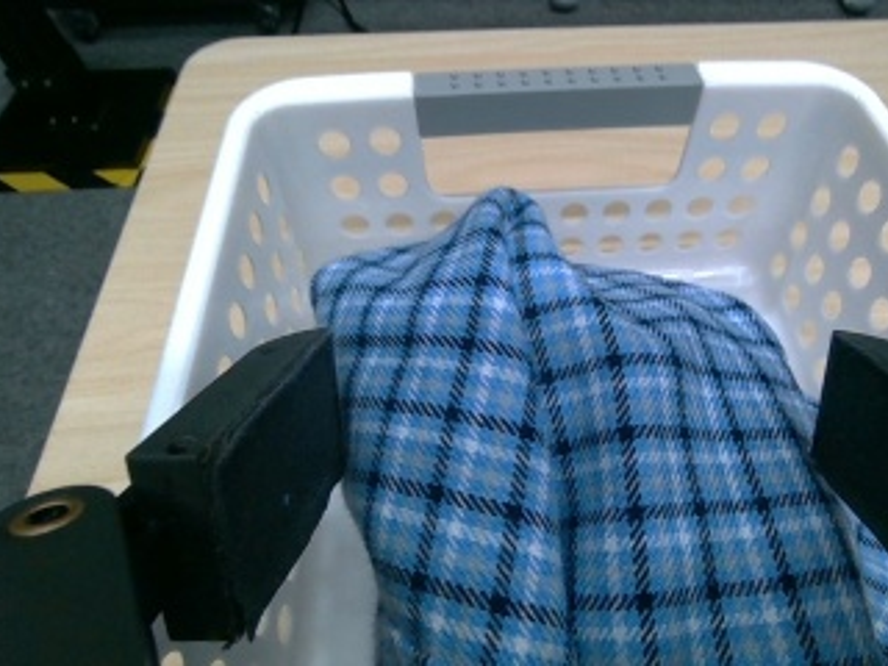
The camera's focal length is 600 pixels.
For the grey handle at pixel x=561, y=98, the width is 0.015 metres.
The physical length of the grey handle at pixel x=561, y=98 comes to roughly 0.077 metres.
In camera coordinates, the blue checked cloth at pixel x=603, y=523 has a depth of 0.081 metres.
